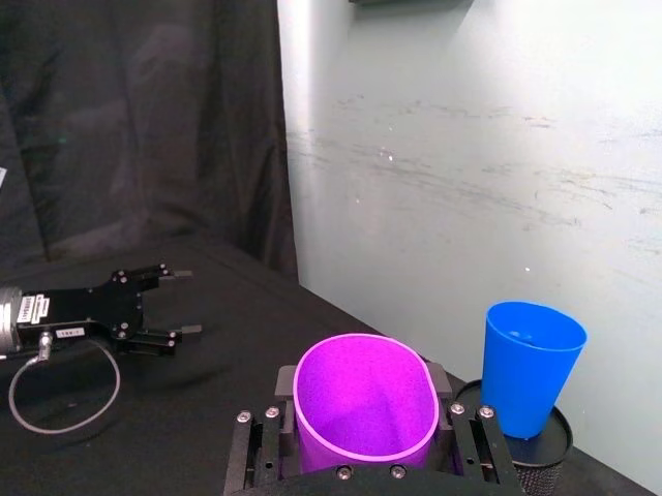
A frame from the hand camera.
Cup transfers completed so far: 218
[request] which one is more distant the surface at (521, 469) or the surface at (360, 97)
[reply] surface at (360, 97)
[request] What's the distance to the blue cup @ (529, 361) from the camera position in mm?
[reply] 254
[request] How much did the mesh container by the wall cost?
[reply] Can't tell from the photo.
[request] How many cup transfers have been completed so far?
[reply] So far, 218 cup transfers have been completed.
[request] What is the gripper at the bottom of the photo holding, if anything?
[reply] It is holding a purple cup between its fingers.
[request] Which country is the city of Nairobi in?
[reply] Nairobi is in Kenya.
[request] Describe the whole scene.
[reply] A gripper in the foreground holds a purple cup over a black-covered surface, with a blue cup standing in a dark mesh container to the right. Another black gripper with a looped cable is on the left. Behind them are a dark curtain and a pale wall with scuff marks.
